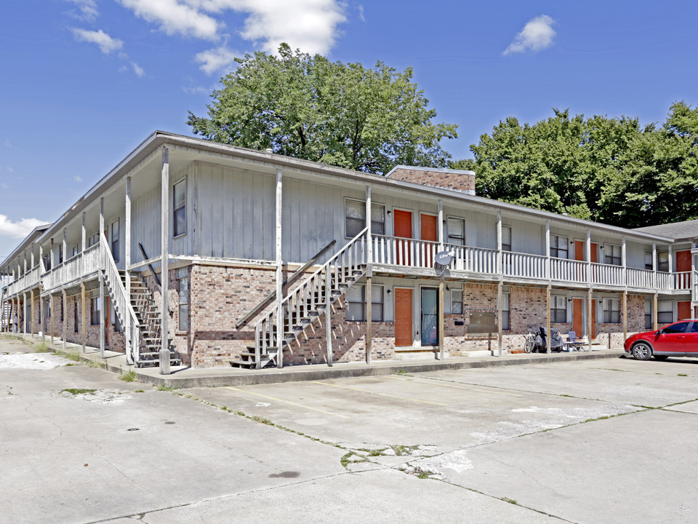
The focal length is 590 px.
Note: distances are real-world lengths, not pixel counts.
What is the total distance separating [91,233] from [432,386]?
20.3 metres

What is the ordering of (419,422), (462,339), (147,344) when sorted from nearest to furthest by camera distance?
(419,422), (147,344), (462,339)

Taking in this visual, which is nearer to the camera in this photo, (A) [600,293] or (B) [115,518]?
(B) [115,518]

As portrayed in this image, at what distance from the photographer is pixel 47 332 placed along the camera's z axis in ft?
112

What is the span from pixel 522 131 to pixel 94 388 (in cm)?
4088

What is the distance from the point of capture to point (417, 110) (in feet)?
141

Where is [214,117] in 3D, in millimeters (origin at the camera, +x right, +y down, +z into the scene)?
(-9534, -10256, 41421)

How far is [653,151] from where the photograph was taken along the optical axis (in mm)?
39622

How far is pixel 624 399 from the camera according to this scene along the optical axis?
1193 cm

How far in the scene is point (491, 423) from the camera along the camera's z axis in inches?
358

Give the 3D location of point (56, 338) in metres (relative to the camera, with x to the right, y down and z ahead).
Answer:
(-16.16, 4.20, 31.94)

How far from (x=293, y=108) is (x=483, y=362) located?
25215 mm

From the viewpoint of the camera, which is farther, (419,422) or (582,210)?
(582,210)

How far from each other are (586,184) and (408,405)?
117 feet

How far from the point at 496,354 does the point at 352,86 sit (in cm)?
2272

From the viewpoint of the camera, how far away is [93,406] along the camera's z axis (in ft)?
33.3

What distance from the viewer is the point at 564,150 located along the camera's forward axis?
41373 mm

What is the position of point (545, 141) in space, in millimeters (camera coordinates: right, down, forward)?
(14363, -8794, 43323)

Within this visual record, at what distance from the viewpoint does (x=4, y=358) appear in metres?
20.1

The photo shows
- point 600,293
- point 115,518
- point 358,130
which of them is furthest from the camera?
point 358,130

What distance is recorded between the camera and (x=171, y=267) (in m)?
16.3

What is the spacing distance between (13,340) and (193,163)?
24.9m

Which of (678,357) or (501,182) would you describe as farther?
(501,182)
